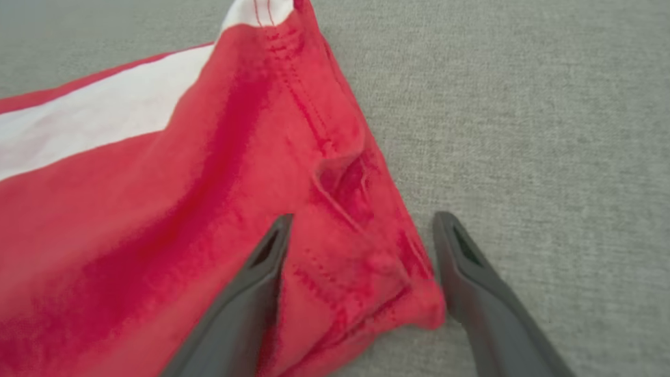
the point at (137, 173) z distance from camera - 11.9 cm.
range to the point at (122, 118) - 14.3 cm.
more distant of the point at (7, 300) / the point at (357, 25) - The point at (357, 25).
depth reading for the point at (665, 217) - 9.0 cm.
